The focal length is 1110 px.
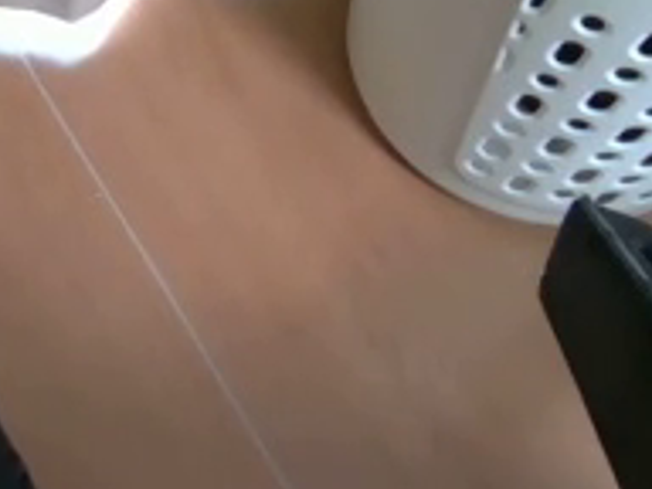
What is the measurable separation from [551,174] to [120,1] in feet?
1.216

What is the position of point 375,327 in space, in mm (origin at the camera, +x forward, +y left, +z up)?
(858, -32, -62)

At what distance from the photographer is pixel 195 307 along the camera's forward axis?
2.723ft

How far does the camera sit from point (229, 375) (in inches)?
32.04

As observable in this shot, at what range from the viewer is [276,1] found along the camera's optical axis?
37.99 inches

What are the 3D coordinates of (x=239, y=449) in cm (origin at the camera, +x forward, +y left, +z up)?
(79.2, 6.3, -14.5)

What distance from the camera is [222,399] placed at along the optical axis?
2.641 feet

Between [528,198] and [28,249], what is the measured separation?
0.370 m

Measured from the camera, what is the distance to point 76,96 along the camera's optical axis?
884mm

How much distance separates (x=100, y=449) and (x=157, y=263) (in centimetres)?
15.2

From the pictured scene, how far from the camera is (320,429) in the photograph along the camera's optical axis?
2.668ft

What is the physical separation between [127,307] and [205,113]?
0.596ft

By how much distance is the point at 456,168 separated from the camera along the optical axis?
0.859 m

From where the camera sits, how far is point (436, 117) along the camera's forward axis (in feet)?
2.728

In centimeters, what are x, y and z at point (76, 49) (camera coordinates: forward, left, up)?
(89.8, 20.5, 16.1)

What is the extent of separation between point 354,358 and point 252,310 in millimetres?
82

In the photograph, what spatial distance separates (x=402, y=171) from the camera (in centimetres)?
92.1
